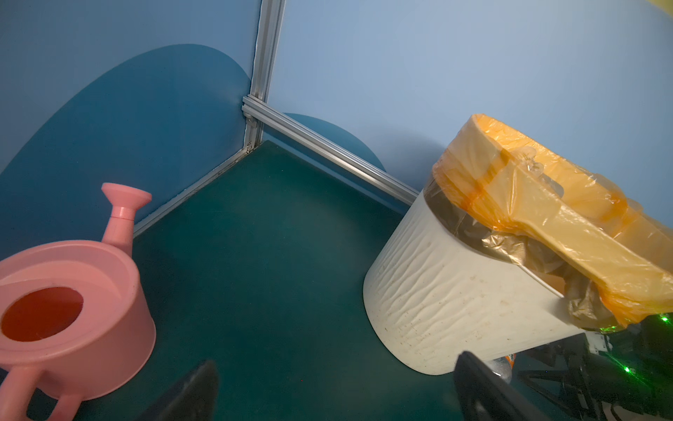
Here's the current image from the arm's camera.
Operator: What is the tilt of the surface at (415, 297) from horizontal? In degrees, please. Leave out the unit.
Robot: 86
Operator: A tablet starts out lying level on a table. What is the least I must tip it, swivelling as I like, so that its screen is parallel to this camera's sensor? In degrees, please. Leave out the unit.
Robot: 52
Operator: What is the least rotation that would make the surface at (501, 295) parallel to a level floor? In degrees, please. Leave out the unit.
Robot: 88
